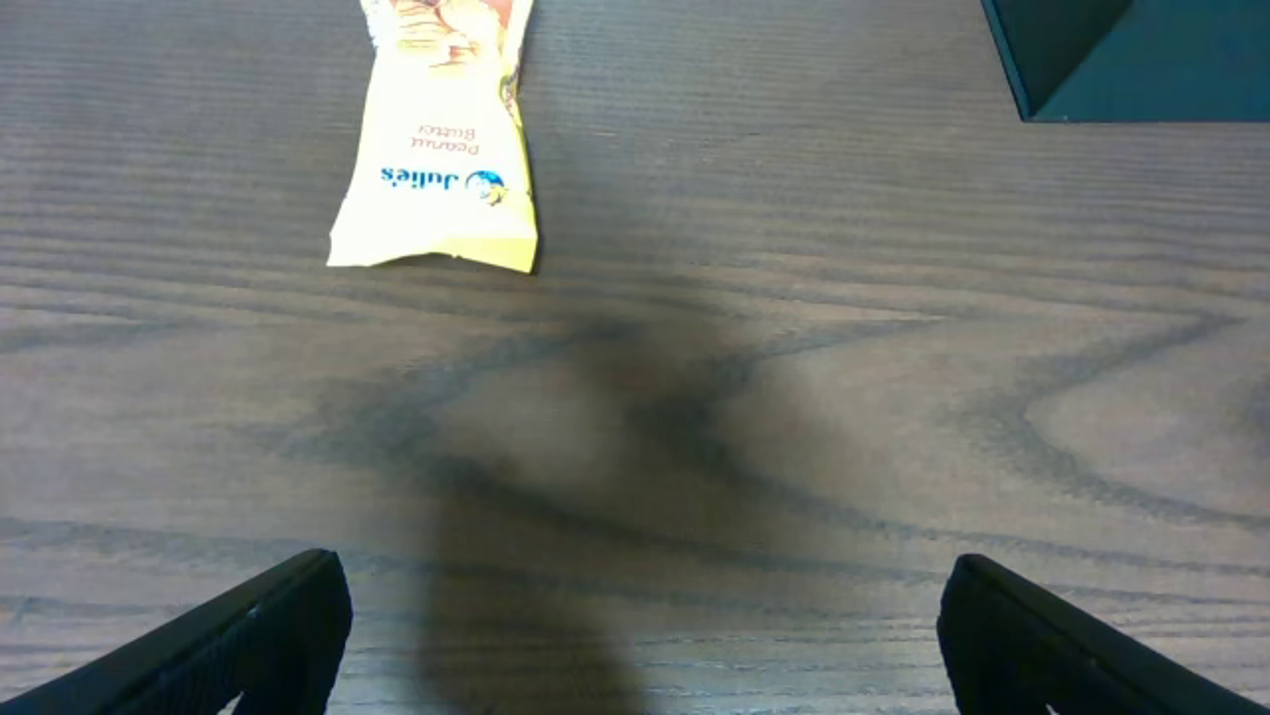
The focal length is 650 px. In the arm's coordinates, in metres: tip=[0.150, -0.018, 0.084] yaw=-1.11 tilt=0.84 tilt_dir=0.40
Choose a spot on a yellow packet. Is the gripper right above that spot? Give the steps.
Yellow packet: at (439, 199)
Spot straight below the gripper: (611, 600)
Gap right in the image ≈ -0.059 m
Gap up in the image ≈ 0.119 m
Image right, in the arm's axes = (cos(yaw), sin(yaw)) = (cos(-1.11), sin(-1.11)) = (0.445, -0.896)
Image up, in the arm's axes = (-sin(yaw), cos(yaw)) = (0.896, 0.445)
Move = gap right × image right + gap up × image up = -0.059 × (0.445, -0.896) + 0.119 × (0.896, 0.445) = (0.080, 0.106) m
Goal = tip + move = (0.150, -0.018) + (0.080, 0.106) = (0.230, 0.088) m
Distance to move = √(0.080² + 0.106²) = 0.133 m
Lined up (within 0.02 m)? 0.133 ≥ 0.02, so no
